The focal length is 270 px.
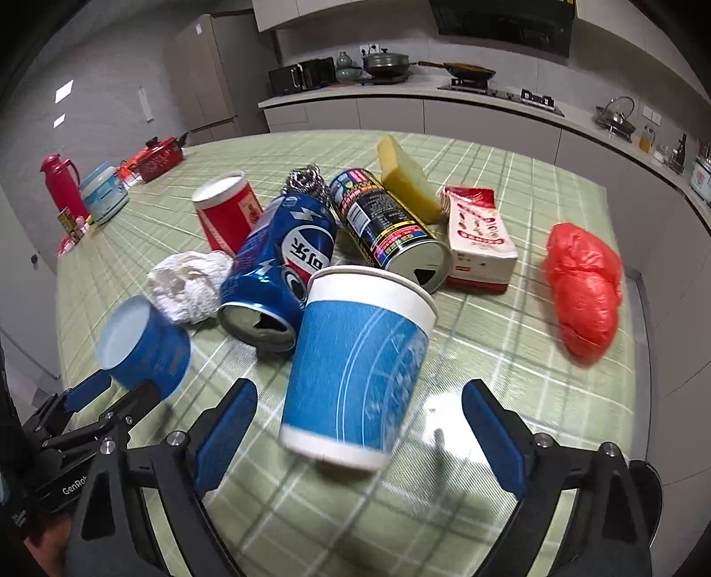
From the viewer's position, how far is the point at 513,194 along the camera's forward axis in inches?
10.55

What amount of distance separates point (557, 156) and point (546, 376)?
1.489 metres

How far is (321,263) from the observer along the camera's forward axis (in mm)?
187

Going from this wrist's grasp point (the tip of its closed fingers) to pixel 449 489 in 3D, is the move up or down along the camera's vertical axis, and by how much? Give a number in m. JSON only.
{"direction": "down", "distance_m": 0.059}

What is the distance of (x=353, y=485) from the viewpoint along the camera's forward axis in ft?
0.400

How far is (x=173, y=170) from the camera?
0.575 meters

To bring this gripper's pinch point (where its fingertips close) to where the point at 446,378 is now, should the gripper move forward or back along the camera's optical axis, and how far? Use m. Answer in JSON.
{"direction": "forward", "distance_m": 0.025}

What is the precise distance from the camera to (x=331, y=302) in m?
0.123

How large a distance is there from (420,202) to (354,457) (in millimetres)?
208

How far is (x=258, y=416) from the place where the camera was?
153mm

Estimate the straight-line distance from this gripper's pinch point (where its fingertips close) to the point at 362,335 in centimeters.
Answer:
2.9

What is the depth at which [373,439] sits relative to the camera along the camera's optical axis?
9.8cm

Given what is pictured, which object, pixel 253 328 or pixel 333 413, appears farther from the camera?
pixel 253 328

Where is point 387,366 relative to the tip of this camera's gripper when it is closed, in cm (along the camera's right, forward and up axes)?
(1.1, -2.0, 1.2)

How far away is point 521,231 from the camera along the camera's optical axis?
0.226m

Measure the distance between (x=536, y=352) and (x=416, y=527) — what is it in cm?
13.1

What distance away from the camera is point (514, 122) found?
0.982 metres

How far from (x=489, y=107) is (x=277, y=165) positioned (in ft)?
4.242

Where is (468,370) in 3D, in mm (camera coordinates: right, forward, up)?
(68, 155, -39)

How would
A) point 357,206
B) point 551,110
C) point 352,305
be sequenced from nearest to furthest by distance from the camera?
point 352,305 < point 357,206 < point 551,110

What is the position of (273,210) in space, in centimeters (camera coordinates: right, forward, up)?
(-6.2, 18.5, 7.0)

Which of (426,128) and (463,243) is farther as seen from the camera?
(426,128)

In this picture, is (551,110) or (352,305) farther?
(551,110)

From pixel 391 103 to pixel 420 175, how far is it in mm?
1442

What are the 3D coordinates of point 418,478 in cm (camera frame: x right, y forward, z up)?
(3.2, 12.0, -9.0)

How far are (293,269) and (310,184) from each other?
0.094 m

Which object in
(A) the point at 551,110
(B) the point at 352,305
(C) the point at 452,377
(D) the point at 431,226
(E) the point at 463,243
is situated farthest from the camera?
(A) the point at 551,110
